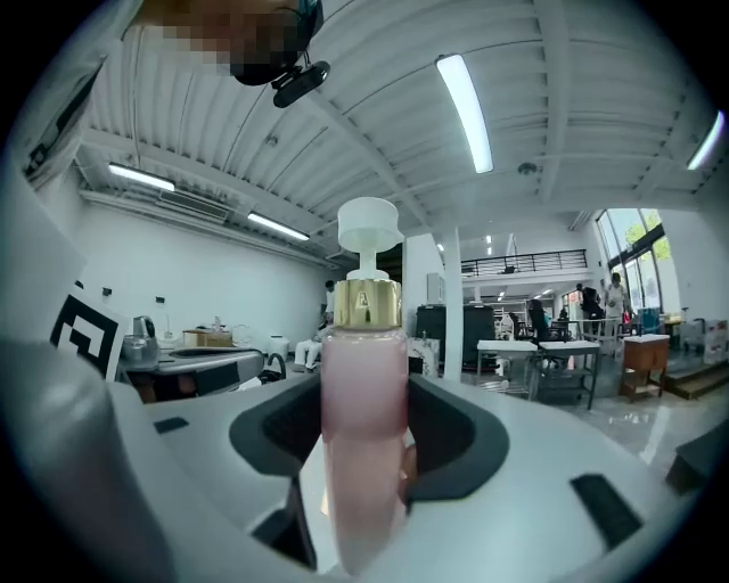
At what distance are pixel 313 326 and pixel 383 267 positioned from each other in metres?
2.696

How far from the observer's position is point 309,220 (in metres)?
3.077

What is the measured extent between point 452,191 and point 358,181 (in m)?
1.436

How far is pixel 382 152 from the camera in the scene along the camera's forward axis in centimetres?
170.8

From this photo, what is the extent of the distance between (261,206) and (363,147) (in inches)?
93.03

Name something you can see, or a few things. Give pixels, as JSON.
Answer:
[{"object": "bottle", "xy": [365, 420]}]

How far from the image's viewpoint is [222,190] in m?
2.206

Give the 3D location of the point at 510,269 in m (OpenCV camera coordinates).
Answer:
(6.631, -0.988, 6.535)

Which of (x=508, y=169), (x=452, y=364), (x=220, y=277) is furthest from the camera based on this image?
(x=220, y=277)

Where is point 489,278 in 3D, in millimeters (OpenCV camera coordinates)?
(5634, -567, 6941)

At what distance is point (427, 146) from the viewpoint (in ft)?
5.090

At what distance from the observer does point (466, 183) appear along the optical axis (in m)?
2.028

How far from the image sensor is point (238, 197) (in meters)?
2.444

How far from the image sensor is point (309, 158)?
182.3 centimetres

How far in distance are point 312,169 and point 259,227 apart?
243.2 centimetres

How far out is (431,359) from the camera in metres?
2.124

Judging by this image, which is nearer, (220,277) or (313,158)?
(313,158)

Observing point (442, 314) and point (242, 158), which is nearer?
point (242, 158)
